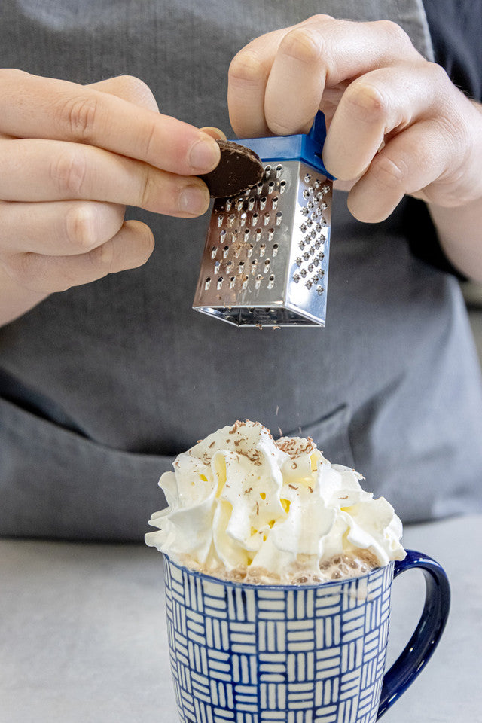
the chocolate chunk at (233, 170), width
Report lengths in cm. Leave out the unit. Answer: 2.4
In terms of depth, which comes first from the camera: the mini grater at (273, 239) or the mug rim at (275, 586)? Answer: mug rim
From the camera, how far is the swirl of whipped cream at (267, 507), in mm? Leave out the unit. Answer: 371
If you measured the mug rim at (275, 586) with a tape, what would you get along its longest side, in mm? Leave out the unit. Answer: 79
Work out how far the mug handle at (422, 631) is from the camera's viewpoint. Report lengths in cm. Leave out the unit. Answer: 39.5
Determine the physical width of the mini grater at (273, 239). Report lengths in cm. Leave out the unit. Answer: 4.8
